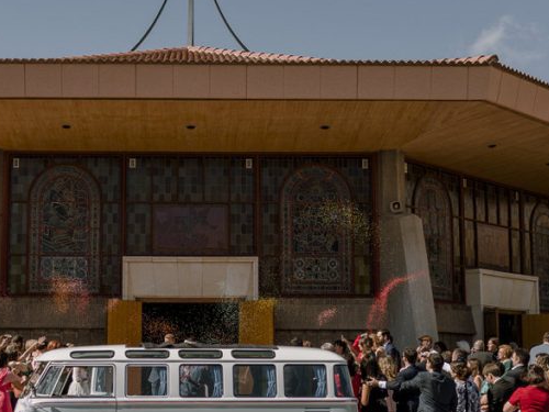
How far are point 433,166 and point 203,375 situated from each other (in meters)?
16.0

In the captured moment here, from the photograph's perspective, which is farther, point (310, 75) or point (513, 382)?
point (310, 75)

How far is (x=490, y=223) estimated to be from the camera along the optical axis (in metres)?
27.5

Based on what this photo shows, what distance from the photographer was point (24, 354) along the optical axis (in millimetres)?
14873

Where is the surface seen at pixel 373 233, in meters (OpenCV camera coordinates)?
(2.47, 0.70, 23.58)

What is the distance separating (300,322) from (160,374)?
12317mm

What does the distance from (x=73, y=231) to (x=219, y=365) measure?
13.0m

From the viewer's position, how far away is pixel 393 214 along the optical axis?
76.8 feet

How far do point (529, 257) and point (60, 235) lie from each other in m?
14.3

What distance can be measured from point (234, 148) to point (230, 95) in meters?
3.88

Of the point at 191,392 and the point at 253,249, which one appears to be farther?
the point at 253,249

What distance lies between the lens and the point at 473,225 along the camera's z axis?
1052 inches

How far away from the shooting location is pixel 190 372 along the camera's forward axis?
10763mm

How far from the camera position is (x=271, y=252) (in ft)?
76.4

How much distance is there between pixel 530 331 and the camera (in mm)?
27206

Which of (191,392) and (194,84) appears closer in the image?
(191,392)

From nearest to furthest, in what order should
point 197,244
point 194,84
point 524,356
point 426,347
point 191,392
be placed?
point 191,392, point 524,356, point 426,347, point 194,84, point 197,244

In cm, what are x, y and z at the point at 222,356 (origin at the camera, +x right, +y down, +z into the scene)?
(-61, 177, 1084)

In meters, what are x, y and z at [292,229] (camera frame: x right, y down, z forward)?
(0.45, 0.58, 23.51)

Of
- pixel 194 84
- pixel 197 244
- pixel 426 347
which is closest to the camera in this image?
pixel 426 347

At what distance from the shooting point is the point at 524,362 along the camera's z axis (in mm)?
12672

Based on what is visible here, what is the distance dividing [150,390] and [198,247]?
12494 millimetres

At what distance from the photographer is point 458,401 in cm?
1183
